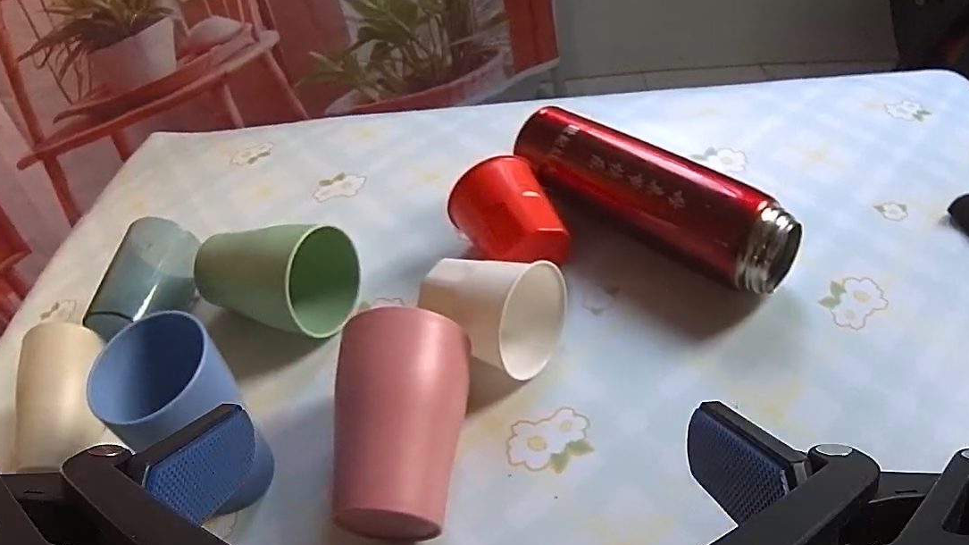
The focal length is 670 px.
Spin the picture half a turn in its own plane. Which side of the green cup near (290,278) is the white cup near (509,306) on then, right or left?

left

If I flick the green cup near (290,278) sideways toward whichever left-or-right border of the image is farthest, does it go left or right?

right

